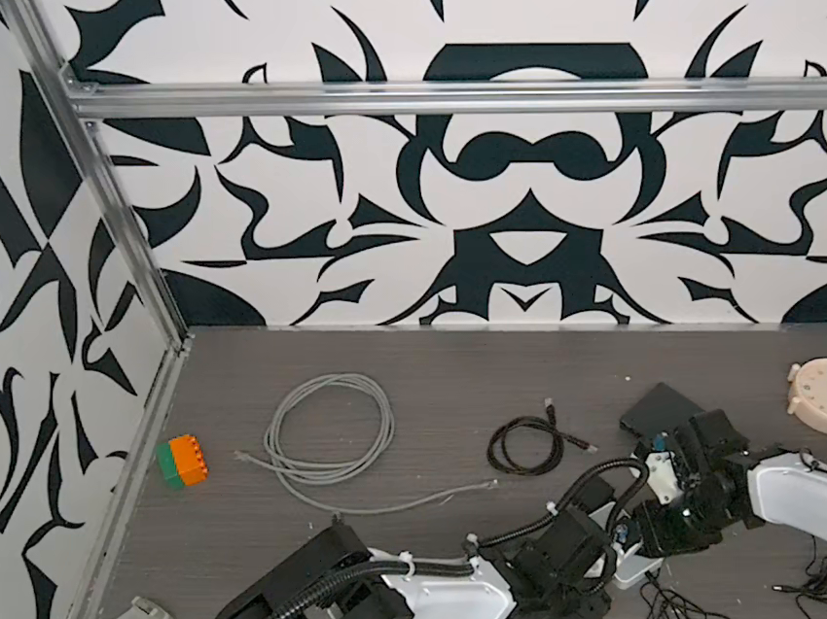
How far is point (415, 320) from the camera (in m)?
1.280
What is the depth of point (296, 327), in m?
1.284
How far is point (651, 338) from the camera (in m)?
1.274
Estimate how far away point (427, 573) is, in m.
0.581
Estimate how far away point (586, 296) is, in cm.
124.9
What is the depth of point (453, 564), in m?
0.639
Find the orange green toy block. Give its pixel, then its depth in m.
(181, 460), 1.055 m
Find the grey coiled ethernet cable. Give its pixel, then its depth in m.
(297, 473), 1.049 m
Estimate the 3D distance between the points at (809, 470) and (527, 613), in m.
0.289
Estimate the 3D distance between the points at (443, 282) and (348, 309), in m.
0.176
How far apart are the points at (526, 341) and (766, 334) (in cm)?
41.2
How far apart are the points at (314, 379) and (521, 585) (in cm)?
57.1
